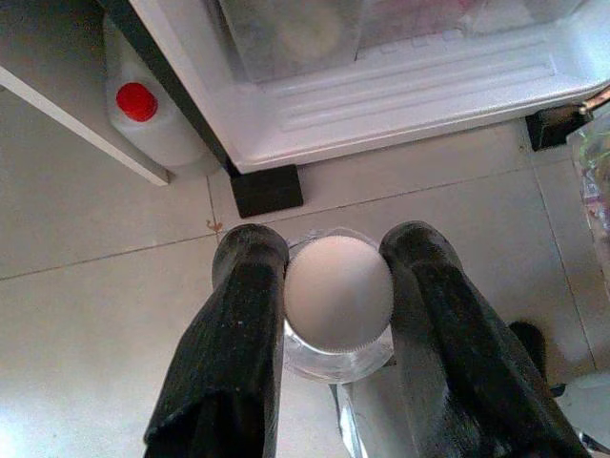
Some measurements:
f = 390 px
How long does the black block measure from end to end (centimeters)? 10.8 cm
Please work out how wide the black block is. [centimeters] 6.8 cm
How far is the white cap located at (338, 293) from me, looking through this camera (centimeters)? 8.9 cm
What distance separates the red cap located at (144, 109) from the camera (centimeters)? 43.7 cm
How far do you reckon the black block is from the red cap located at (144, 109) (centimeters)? 23.7 cm
